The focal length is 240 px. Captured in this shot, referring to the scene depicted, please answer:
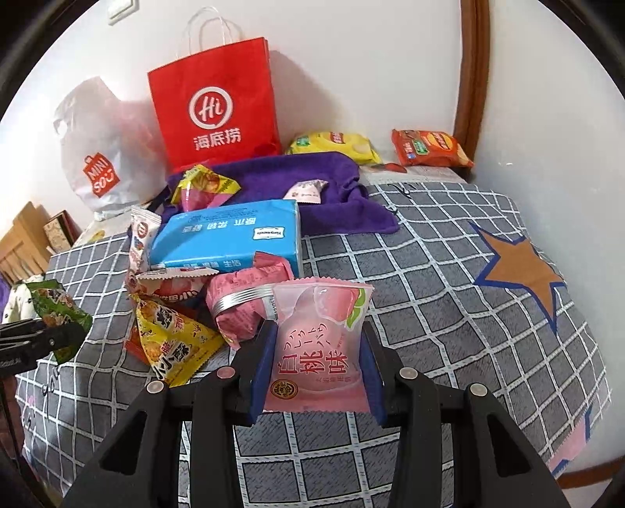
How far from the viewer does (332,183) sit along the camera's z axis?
36.8cm

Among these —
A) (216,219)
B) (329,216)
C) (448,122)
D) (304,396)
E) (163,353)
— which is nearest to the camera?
(304,396)

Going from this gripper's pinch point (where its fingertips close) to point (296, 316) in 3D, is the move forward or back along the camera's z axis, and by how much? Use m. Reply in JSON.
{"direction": "back", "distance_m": 0.018}

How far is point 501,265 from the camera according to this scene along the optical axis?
0.235m

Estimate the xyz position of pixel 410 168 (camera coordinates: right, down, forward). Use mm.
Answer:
(196, -204, 448)

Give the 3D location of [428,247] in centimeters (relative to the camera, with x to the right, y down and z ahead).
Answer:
(13.1, -2.1, 26.2)

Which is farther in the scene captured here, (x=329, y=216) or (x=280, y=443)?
(x=329, y=216)

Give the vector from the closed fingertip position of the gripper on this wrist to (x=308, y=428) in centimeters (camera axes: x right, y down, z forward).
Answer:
(-0.7, 7.5, 0.8)

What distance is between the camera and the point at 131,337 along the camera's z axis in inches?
6.74

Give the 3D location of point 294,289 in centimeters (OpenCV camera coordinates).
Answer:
(-1.1, 1.1, 11.8)

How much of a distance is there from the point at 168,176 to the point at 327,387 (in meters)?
0.524

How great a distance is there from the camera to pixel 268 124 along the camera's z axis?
370 millimetres

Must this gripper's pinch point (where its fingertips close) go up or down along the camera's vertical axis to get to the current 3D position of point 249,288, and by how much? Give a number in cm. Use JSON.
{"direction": "up", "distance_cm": 2.1}

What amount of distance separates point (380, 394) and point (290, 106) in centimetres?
54.4

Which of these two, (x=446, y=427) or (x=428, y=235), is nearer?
(x=446, y=427)

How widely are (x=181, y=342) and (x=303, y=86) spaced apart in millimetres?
514

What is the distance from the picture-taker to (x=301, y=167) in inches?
16.34

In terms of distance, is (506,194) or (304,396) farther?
(506,194)

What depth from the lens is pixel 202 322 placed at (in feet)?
0.618

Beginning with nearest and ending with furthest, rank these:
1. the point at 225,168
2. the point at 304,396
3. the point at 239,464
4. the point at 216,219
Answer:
1. the point at 304,396
2. the point at 239,464
3. the point at 216,219
4. the point at 225,168

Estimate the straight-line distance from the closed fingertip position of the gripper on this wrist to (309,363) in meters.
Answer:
0.031

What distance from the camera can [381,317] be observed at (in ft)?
0.675

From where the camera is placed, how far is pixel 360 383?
95 millimetres

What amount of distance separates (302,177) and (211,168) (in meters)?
0.186

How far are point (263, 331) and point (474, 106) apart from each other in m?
0.663

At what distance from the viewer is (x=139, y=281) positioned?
147 mm

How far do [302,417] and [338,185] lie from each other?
31.1 centimetres
